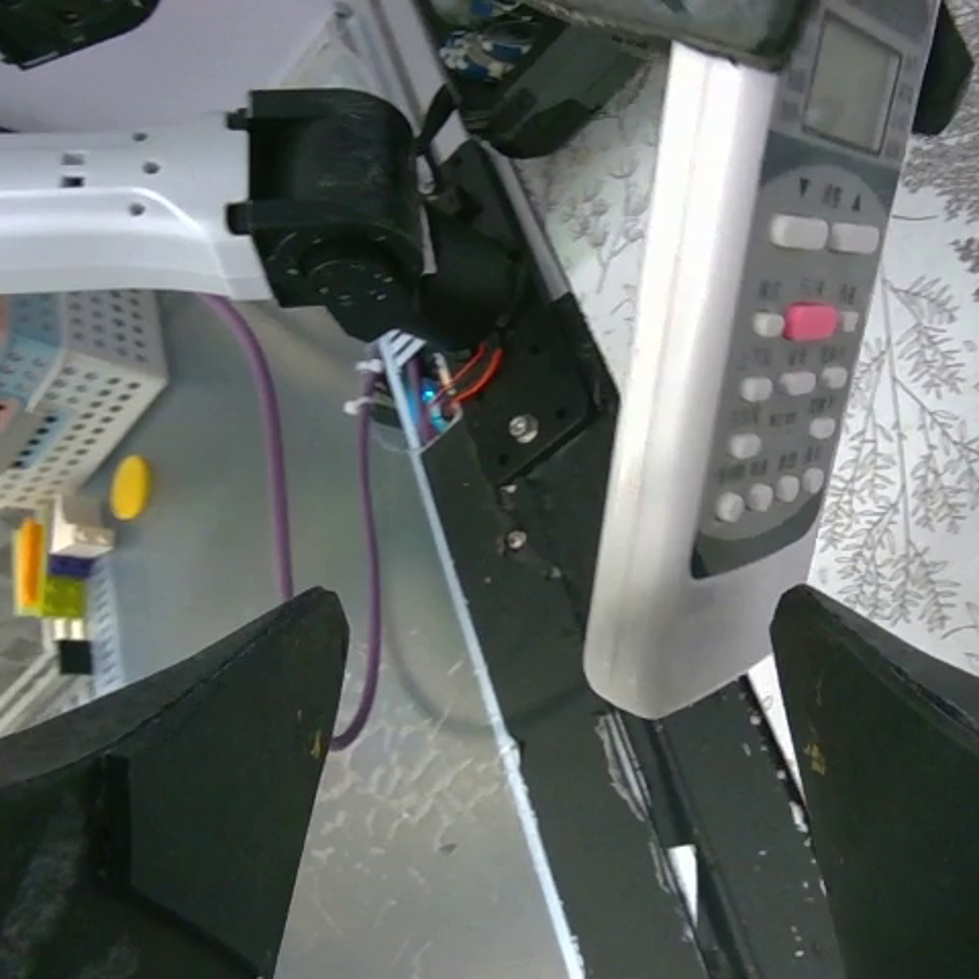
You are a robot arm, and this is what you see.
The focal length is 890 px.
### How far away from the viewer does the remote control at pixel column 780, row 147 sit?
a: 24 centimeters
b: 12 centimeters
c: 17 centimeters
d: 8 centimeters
b

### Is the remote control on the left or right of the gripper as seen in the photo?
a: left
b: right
b

